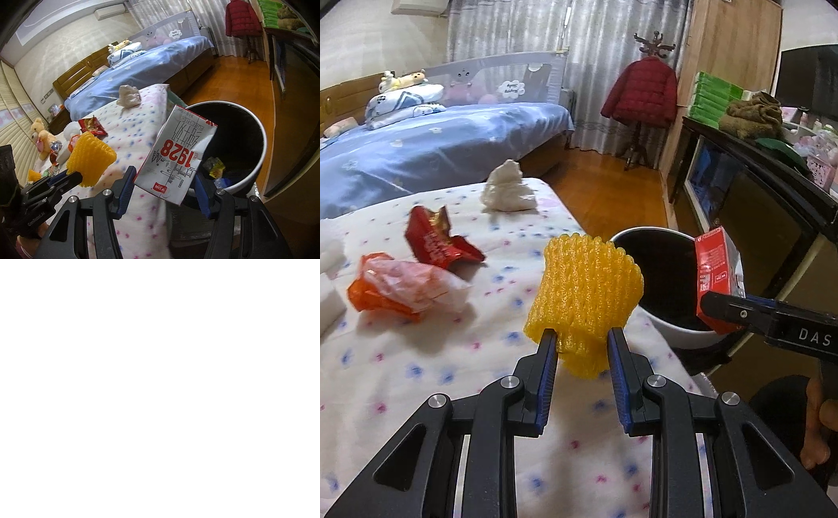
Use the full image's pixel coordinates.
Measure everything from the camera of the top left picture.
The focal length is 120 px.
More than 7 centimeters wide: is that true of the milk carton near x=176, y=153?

No.

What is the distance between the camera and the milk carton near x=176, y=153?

That's 91 millimeters.

